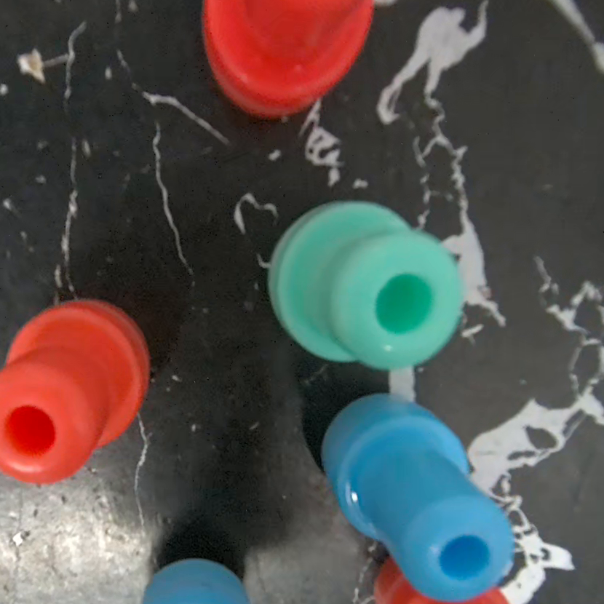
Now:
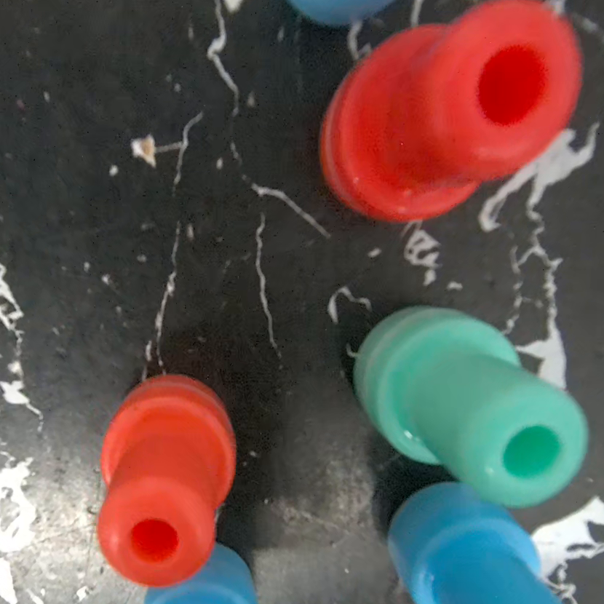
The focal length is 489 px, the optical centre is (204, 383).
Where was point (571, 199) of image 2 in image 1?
[469, 83]
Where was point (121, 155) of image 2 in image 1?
[8, 72]
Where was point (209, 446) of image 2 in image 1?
[109, 354]
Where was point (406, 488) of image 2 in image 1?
[335, 405]
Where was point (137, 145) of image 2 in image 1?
[24, 61]
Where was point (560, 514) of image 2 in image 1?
[497, 421]
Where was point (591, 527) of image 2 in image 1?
[531, 432]
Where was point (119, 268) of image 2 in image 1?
[19, 192]
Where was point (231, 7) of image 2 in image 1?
out of view
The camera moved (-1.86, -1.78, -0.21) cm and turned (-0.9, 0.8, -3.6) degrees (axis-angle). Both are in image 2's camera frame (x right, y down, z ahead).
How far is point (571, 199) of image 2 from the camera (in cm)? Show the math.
In image 1: (469, 83)
Lens distortion: small, but non-square pixels can throw off triangulation
Depth: about 9.3 cm
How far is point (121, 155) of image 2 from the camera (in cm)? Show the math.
In image 1: (8, 72)
Lens distortion: small, but non-square pixels can throw off triangulation
Depth: about 9.2 cm
